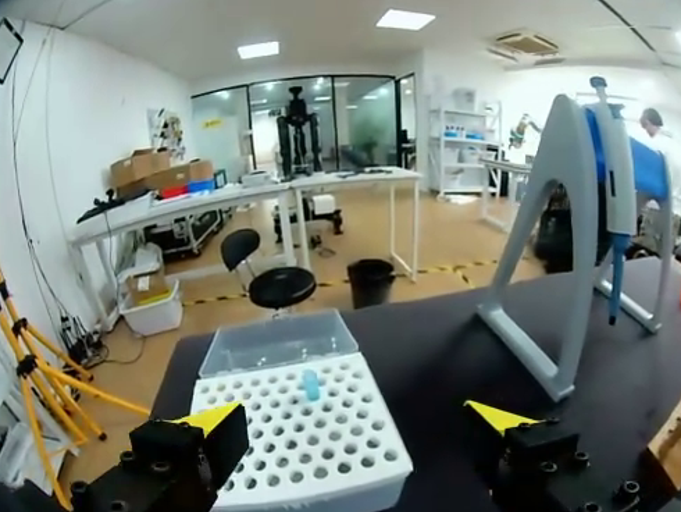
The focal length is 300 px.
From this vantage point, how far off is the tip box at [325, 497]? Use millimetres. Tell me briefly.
Relative to the camera, the tip box at [325, 497] sits at a depth of 110 mm.

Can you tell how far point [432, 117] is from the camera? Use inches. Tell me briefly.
The range from the camera to point [432, 117] is 166.5 in.

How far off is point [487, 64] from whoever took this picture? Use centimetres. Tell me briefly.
The distance between the lens and point [487, 64] is 385.5 cm.

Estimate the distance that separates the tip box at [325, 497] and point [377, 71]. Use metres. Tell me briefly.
A string stretched from the tip box at [325, 497] to point [377, 71] would measure 6.198 m.

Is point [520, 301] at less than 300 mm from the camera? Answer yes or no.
no

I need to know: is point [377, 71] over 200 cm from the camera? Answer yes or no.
yes

